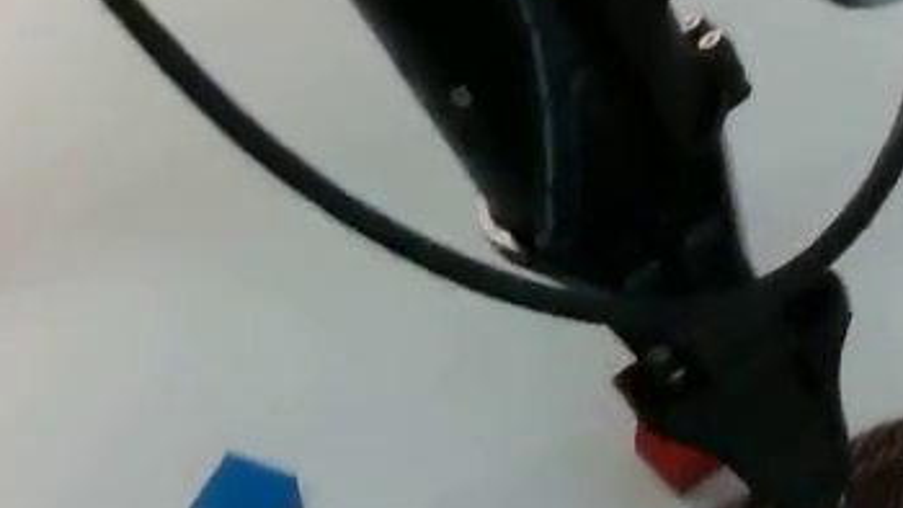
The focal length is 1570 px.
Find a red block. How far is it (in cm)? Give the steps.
Location: (684, 468)
Endpoints: (636, 447), (706, 479)
Apparent size = sqrt((706 - 636)**2 + (479 - 447)**2) = 77 px
True size ~ 3.1 cm
Depth = focal length * true size / apparent size = 1570 * 3.1 / 77 = 63.2 cm
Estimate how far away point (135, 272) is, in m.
0.667
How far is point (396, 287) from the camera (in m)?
0.665
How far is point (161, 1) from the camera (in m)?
0.769
